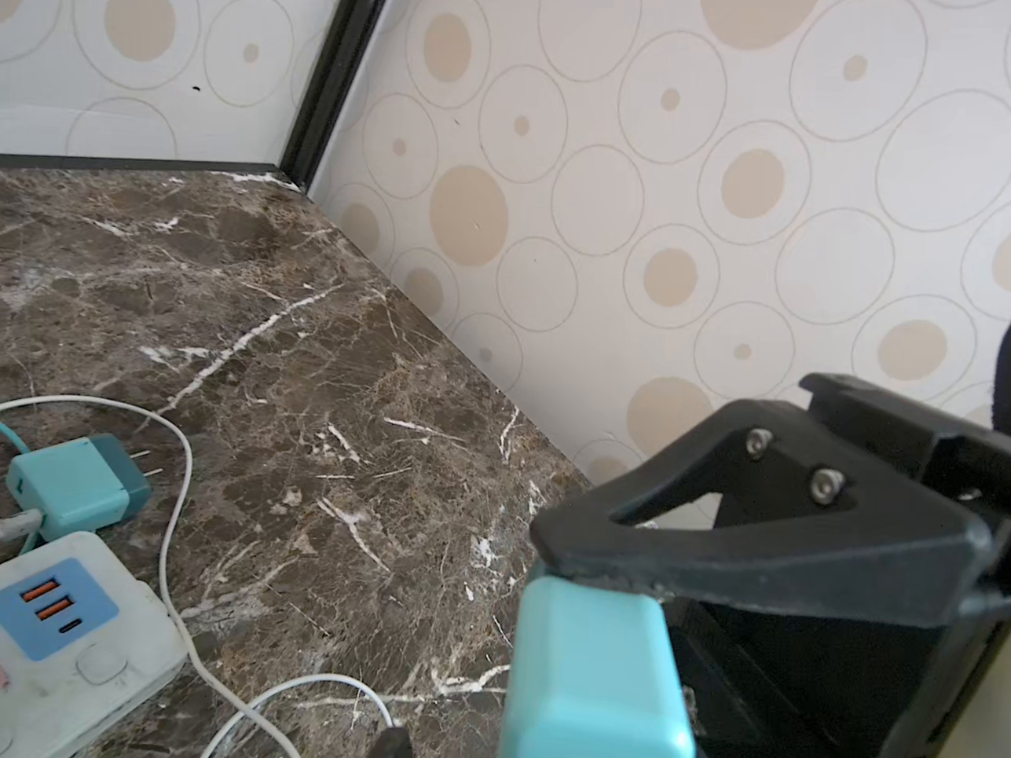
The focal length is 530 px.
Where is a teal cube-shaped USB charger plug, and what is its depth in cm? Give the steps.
Location: (80, 481)
Edge pixels: (66, 442), (90, 531)
Size in pixels = √((90 − 66)² + (531 − 442)²) = 92 px
True size ≈ 4.6 cm
Depth = focal length × true size ÷ size in pixels = 530 × 4.6 ÷ 92 = 26.5 cm
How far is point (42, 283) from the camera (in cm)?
34.8
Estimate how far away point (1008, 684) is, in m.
0.109
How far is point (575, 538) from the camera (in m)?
0.102
